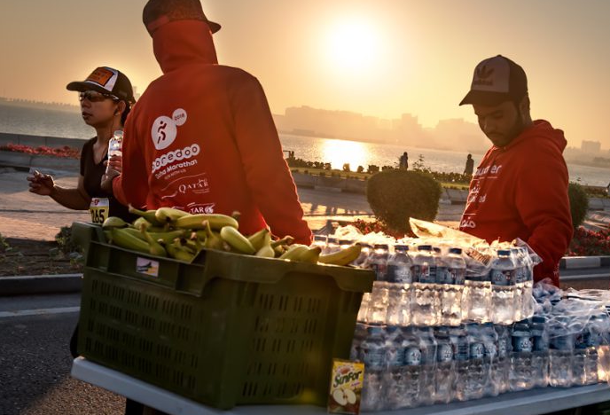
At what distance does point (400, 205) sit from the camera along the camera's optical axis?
1859 centimetres

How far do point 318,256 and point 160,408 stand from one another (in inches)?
29.8

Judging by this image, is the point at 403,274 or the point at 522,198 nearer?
the point at 403,274

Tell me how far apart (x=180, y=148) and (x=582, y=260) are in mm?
15829

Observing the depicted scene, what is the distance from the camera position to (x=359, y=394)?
2.88 m

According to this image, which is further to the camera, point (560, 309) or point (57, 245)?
point (57, 245)

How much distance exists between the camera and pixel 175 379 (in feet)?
9.16

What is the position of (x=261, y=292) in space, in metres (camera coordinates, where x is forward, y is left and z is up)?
(2.70, 0.14, -0.28)

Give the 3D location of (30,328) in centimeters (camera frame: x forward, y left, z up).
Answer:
(818, 272, -120)

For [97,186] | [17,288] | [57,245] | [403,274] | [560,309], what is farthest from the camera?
[57,245]

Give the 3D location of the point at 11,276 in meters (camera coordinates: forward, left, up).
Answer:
(10.07, 3.59, -0.84)

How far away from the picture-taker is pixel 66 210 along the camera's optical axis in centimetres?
1813

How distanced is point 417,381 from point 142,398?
3.35 feet

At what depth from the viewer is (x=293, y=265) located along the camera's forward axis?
8.94ft

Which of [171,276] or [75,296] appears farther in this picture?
[75,296]

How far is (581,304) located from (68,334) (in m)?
5.50

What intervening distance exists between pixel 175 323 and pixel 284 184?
0.91m

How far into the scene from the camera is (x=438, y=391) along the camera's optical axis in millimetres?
3191

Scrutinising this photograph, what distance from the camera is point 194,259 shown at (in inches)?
106

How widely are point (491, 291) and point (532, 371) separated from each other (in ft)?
1.34

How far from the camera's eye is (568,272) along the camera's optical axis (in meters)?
16.7

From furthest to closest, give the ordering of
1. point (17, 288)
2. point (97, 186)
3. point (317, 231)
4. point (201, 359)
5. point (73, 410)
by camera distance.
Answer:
1. point (317, 231)
2. point (17, 288)
3. point (73, 410)
4. point (97, 186)
5. point (201, 359)

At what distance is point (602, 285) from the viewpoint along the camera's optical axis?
1486cm
